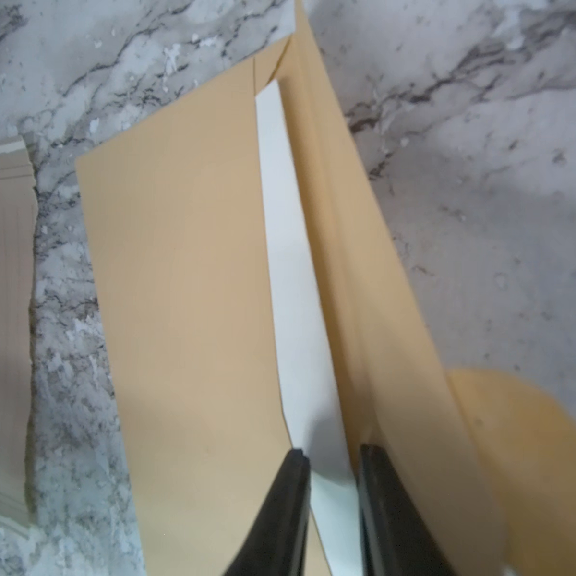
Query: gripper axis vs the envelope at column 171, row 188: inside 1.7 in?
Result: nope
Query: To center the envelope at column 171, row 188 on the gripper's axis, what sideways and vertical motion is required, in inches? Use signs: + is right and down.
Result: -2.4, -2.5
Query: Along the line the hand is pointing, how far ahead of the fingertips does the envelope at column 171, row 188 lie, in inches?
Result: 2.4
